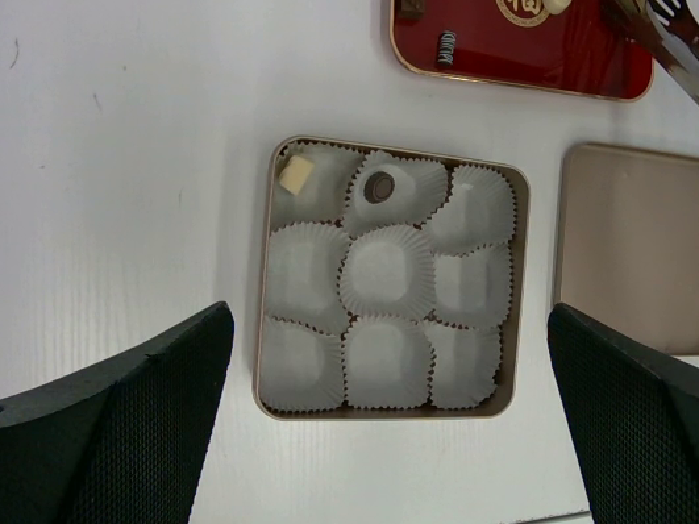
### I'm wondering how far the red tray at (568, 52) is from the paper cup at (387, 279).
0.251 meters.

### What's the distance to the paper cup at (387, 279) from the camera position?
0.385 meters.

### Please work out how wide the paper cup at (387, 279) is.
0.065 meters.

